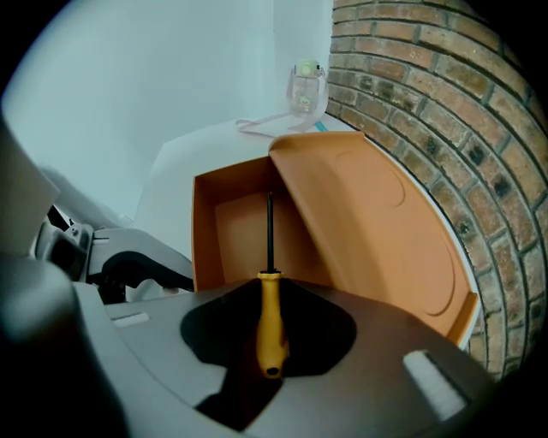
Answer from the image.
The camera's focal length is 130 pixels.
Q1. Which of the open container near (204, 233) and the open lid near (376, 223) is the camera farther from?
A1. the open container

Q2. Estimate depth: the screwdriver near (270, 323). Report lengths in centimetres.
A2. 9.4 cm

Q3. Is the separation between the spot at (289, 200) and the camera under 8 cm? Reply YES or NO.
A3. NO

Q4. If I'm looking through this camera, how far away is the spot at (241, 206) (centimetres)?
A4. 17.2 cm

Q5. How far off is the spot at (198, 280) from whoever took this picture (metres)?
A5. 0.079 m

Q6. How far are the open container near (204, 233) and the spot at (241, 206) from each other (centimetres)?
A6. 6.7 cm

